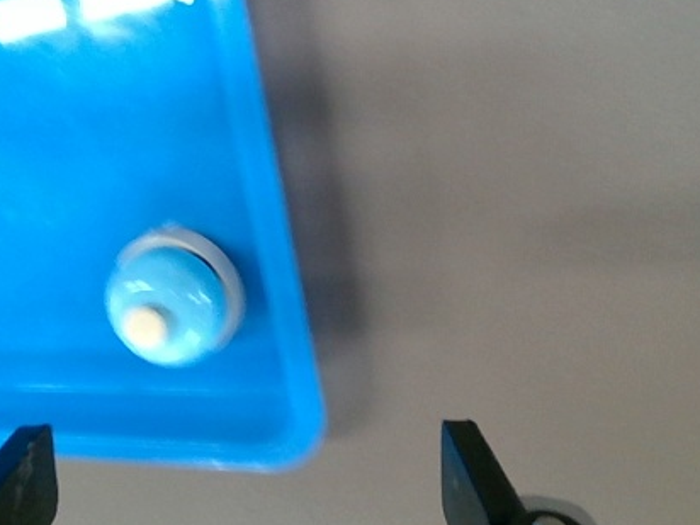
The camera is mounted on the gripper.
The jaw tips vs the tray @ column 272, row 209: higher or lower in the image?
In the image, the jaw tips appear lower than the tray @ column 272, row 209.
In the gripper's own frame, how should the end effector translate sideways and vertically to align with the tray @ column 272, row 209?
The gripper should go 0.4 cm right and 4.1 cm up.
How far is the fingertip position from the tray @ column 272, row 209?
It's 11.7 cm.
